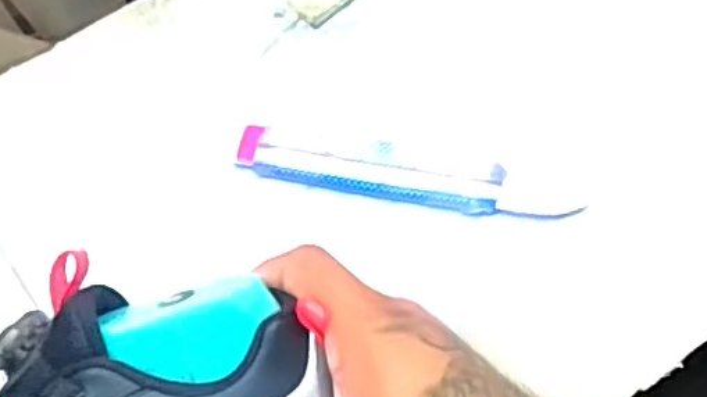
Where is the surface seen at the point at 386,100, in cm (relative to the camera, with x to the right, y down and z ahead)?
(1.7, -4.8, 40.2)

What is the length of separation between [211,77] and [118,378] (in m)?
0.181

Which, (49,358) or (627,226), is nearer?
(49,358)

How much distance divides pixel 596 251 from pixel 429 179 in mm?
87

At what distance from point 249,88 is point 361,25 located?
65mm

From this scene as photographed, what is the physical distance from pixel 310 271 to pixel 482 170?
113mm

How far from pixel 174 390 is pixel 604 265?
0.209 metres

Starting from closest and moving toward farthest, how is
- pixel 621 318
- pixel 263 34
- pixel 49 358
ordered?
1. pixel 49 358
2. pixel 621 318
3. pixel 263 34

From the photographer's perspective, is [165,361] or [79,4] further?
[79,4]

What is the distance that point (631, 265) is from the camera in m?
0.384

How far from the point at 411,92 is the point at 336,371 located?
0.161m

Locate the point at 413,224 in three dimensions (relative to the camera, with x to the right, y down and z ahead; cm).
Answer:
(2.9, 1.2, 39.0)

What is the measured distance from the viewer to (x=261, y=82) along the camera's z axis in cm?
41.4

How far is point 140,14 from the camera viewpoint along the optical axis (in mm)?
426

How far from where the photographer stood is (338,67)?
1.350 ft

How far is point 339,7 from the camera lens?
16.48 inches

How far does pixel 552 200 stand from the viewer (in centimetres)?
38.6

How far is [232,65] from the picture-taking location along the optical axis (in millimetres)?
417

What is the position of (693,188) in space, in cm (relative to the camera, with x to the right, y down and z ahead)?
(16.5, -0.5, 38.7)

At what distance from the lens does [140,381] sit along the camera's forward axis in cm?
28.3

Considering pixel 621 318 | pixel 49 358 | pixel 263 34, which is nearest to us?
pixel 49 358

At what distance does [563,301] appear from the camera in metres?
0.384
